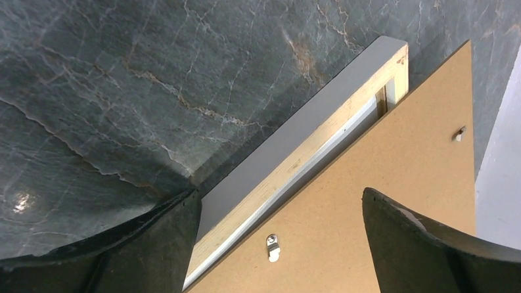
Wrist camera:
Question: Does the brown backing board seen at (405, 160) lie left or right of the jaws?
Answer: right

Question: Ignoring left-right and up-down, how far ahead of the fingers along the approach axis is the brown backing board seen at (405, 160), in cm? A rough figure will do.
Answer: 7 cm

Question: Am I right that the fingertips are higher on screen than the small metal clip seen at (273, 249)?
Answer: yes

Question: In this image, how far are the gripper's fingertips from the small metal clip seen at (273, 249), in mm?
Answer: 56 mm

